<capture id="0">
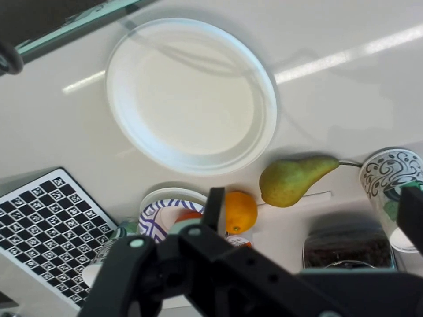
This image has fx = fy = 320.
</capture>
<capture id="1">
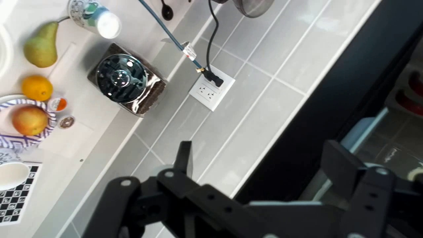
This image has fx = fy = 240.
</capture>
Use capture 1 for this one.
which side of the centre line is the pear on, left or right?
left
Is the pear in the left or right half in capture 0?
right
